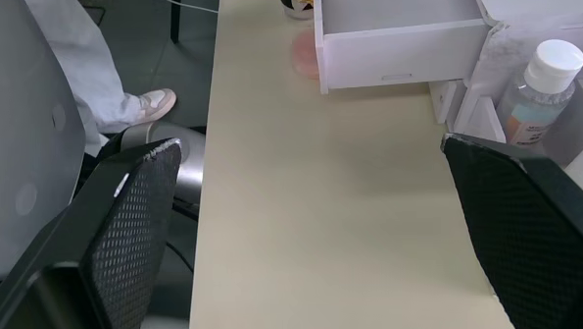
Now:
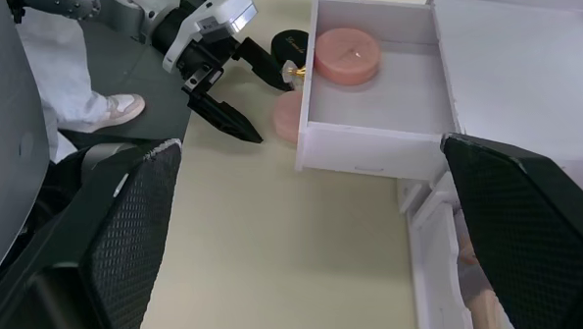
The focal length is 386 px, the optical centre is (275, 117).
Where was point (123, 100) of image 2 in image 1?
[155, 96]
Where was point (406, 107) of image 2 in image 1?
[425, 10]
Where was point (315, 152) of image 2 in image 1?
[337, 68]
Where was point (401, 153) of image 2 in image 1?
[426, 50]
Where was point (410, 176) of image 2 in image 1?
[441, 77]
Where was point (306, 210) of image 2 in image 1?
[341, 139]
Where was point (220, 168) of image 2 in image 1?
[249, 115]
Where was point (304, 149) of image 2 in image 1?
[325, 66]
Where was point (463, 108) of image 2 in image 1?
out of view
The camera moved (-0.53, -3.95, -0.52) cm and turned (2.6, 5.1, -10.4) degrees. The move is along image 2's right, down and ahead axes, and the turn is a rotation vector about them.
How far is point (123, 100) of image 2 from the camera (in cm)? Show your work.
Match in image 1: (155, 96)
Lens distortion: small
Corrected for the turn = (155, 96) rotated by (-2.6, -5.1, 10.4) degrees = (121, 88)
Shift in y = 88 - 100 = -12 px
Pixels from centre = 88 - 117 = -29 px
Depth = (focal length × move down - pixels from centre × move ahead) / shift = (386 × (-3.95) - (-29) × (-0.52)) / (-12) = (-1524.7 - 15.08) / (-12) = -1539.78 / (-12) = 128.3 cm
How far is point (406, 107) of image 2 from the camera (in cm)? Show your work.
Match in image 1: (425, 10)
Lens distortion: small
Corrected for the turn = (425, 10) rotated by (-2.6, -5.1, 10.4) degrees = (400, 56)
Shift in y = 56 - 107 = -51 px
Pixels from centre = 56 - 117 = -61 px
Depth = (focal length × move down - pixels from centre × move ahead) / shift = (386 × (-3.95) - (-61) × (-0.52)) / (-51) = (-1524.7 - 31.72) / (-51) = -1556.42 / (-51) = 30.5 cm
